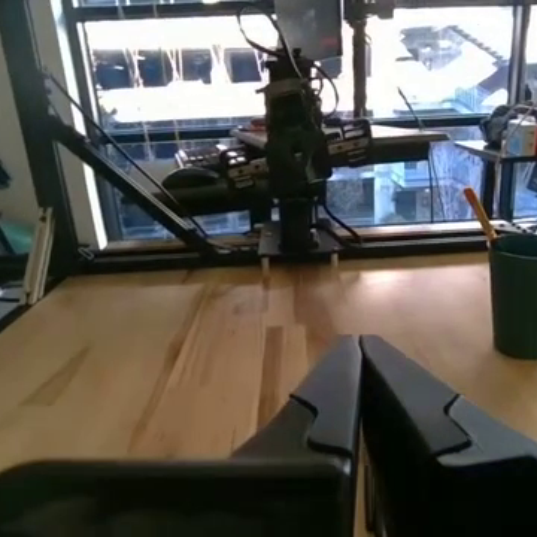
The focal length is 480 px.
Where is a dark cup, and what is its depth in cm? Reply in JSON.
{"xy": [530, 263], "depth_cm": 42.2}
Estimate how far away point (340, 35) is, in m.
1.155
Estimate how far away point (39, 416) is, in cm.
40.6
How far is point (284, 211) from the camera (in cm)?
74.7
